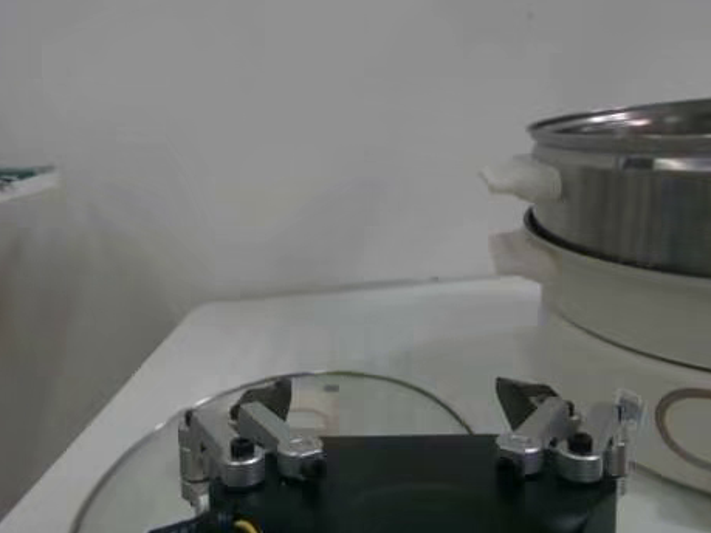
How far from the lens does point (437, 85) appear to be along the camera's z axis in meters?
0.626

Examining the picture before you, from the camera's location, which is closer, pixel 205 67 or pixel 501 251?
pixel 501 251

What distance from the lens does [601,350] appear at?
322 mm

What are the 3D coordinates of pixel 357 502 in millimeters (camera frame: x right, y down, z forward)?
(0, 68, 146)

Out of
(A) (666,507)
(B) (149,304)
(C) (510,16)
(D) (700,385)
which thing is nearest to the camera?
(D) (700,385)

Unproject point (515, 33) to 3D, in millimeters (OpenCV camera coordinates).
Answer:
(190, -278, 600)

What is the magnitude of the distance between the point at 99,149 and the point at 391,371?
487mm

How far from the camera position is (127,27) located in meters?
0.626

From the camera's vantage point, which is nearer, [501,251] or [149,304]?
[501,251]

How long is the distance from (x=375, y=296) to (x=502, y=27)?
36.6cm

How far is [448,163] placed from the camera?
0.656 meters

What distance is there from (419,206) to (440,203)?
0.029 m

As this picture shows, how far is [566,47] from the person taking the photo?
0.601m

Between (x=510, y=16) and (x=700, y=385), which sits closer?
(x=700, y=385)

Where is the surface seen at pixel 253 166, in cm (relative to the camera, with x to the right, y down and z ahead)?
(-13.4, -13.1, 67.4)

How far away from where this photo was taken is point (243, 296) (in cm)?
73.4

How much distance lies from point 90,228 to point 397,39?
0.485m

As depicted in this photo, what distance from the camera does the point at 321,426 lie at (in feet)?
1.368

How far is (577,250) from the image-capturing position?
12.54 inches

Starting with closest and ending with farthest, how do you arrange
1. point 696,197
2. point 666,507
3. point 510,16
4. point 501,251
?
point 696,197 → point 666,507 → point 501,251 → point 510,16

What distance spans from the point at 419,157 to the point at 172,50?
0.333m

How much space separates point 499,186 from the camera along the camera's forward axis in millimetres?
340

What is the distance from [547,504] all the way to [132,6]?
0.690 meters
